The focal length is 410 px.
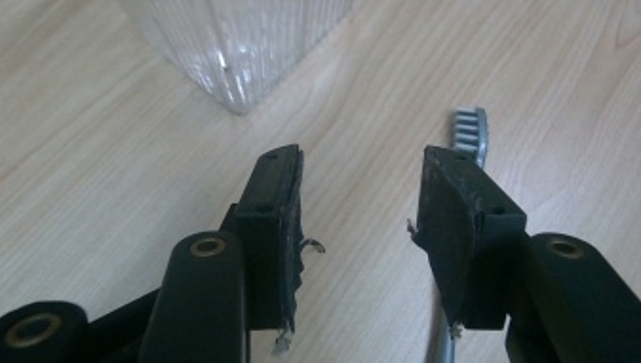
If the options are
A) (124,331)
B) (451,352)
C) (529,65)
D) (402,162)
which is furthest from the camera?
(529,65)

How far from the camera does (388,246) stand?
0.663 feet

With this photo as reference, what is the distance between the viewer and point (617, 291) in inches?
2.42

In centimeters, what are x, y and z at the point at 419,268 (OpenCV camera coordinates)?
(4.8, 4.2, 20.0)

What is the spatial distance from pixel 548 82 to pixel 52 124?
270 mm

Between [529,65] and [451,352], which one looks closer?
[451,352]

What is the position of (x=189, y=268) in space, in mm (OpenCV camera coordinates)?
(-21, 14, 68)

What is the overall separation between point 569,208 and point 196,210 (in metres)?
0.190

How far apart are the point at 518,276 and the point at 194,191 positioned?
0.161m

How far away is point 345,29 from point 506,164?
0.381 ft

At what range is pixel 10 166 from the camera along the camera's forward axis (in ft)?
0.656

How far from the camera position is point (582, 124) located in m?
0.227

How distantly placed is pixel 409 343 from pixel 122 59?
0.672 ft

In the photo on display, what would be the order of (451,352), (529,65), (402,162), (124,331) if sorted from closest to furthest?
(124,331)
(451,352)
(402,162)
(529,65)

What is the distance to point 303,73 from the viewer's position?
0.224 m

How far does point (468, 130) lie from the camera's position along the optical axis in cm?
20.9

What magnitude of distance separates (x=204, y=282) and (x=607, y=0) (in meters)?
0.302

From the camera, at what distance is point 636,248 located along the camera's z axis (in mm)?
210

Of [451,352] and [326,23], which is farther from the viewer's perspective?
[326,23]

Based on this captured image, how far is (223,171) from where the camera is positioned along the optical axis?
0.206 metres

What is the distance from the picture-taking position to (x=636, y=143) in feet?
0.743

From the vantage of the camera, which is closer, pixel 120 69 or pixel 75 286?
pixel 75 286

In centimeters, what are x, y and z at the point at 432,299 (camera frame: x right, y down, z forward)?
(5.3, 5.6, 19.7)
